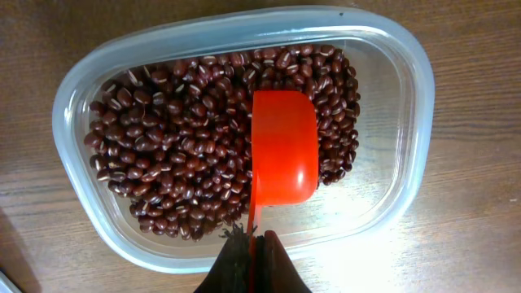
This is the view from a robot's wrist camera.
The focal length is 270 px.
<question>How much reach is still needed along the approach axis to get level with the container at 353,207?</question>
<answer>11.2 centimetres.</answer>
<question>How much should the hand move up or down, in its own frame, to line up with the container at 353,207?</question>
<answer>Down 7.1 centimetres.</answer>
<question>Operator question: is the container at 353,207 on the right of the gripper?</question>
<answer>Yes.</answer>
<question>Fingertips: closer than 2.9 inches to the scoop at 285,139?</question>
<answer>Yes.</answer>
